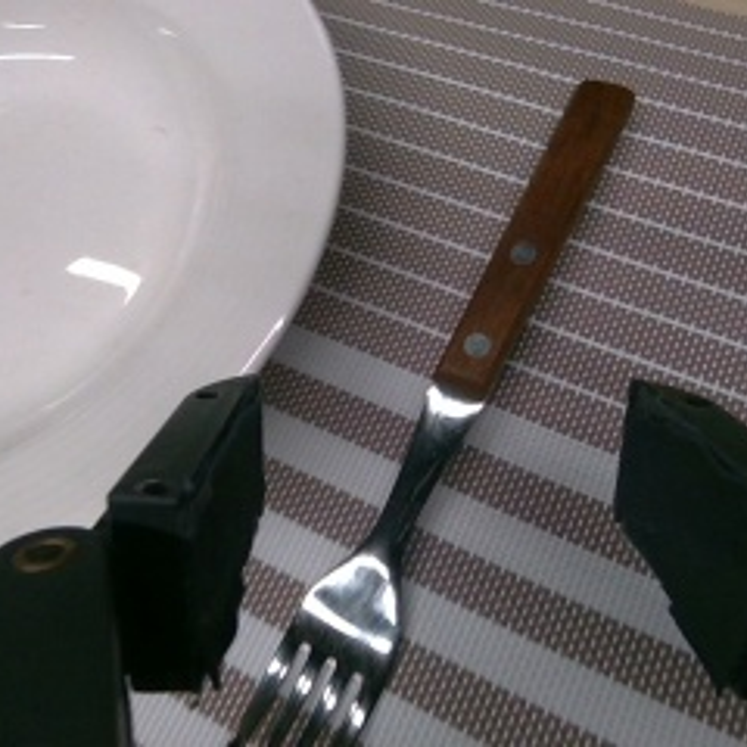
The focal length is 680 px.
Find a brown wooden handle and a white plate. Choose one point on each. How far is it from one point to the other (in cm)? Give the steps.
Brown wooden handle: at (599, 110), depth ≈ 18.2 cm
White plate: at (29, 175), depth ≈ 20.0 cm
Offset in the image plane ≈ 16.4 cm
Depth offset = 20.0 - 18.2 = 1.8 cm
Total distance = √(offset in the image plane² + depth offset²) = √(16.4² + 1.8²) = 16.5 cm
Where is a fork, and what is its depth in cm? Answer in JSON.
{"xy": [325, 680], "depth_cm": 14.7}
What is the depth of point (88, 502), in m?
0.133
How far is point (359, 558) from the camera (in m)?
0.156
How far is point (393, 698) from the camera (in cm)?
14.5
